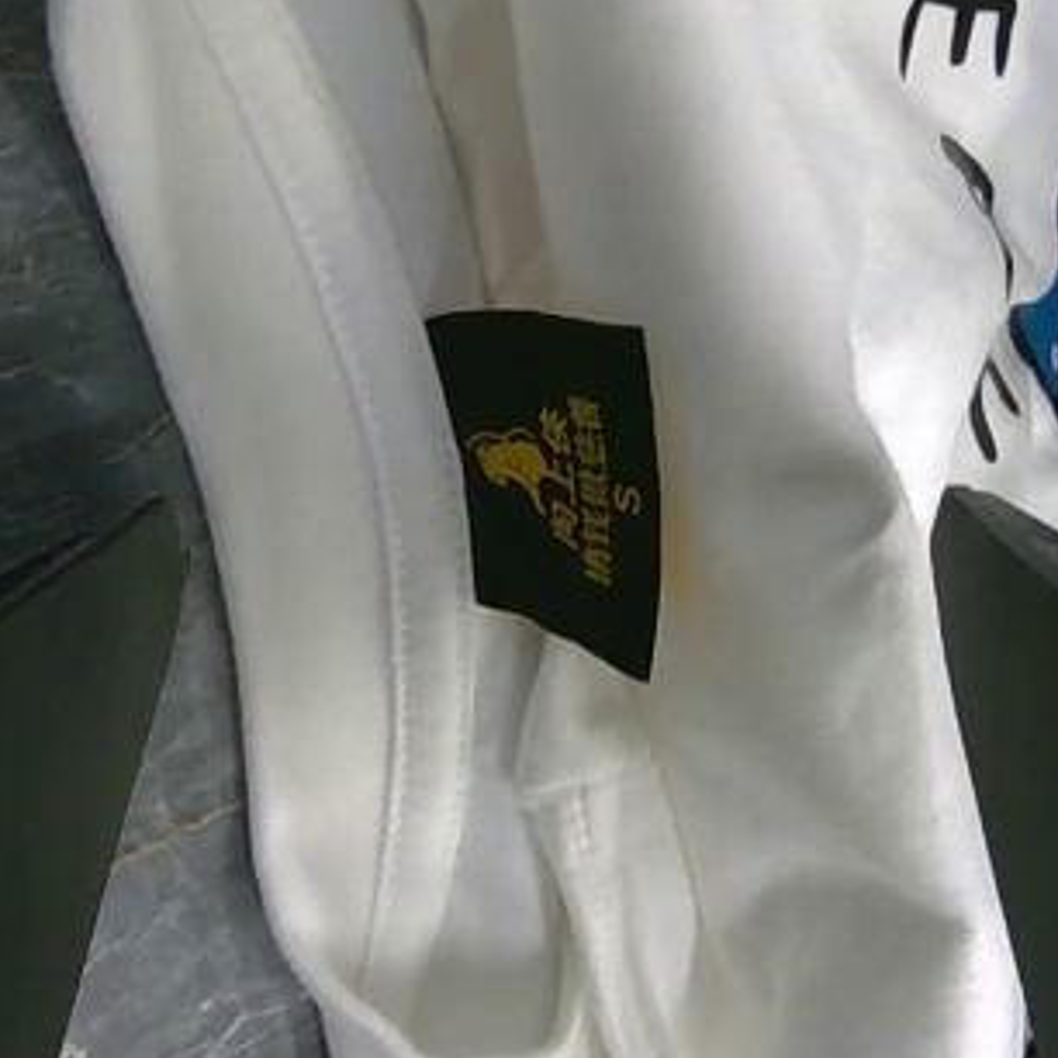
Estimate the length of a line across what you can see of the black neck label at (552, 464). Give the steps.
Actual size: about 3.8 cm
Opposite edges: (534, 314), (575, 640)
Size in the image = sqrt((575 - 534)^2 + (640 - 314)^2) = 329 px
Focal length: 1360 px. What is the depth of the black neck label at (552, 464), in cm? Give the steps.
Depth = focal length * actual size / size in the image = 1360 * 3.8 / 329 = 15.7 cm
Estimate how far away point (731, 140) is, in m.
0.133
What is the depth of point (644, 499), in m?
0.143
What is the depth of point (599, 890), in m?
0.177
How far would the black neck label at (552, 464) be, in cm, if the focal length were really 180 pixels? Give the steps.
Depth = focal length * actual size / size in the image = 180 * 3.8 / 329 = 2.1 cm
